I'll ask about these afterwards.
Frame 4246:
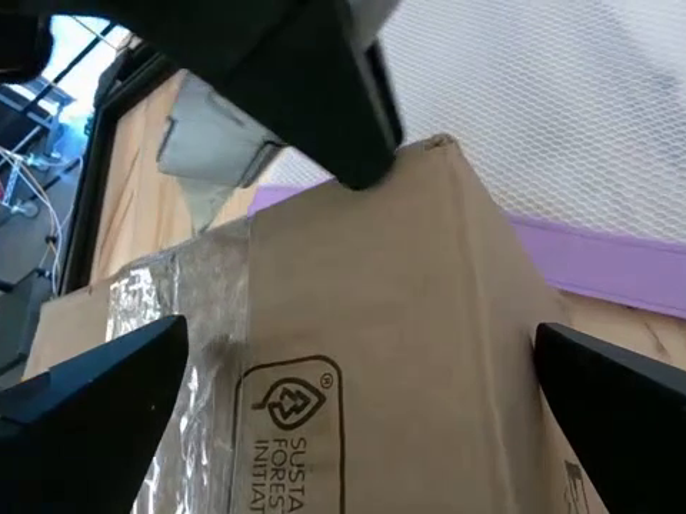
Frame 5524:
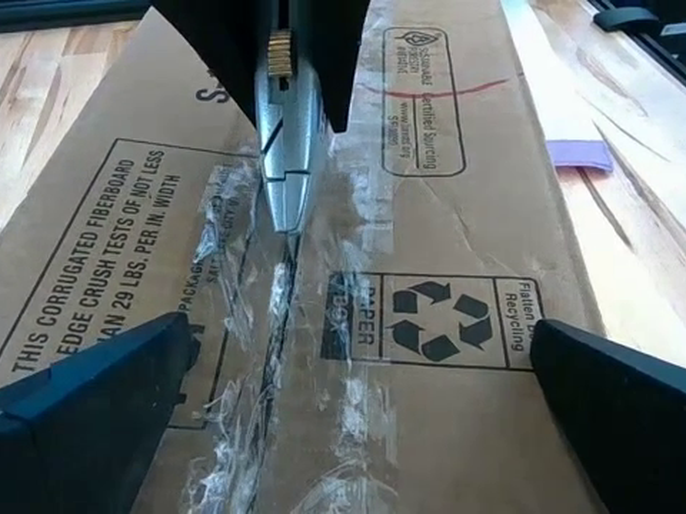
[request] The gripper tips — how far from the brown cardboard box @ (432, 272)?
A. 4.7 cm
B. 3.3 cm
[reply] B. 3.3 cm
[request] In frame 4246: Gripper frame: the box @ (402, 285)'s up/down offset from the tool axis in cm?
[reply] up 1.9 cm
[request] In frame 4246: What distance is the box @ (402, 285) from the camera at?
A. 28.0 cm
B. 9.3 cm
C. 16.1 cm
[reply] B. 9.3 cm
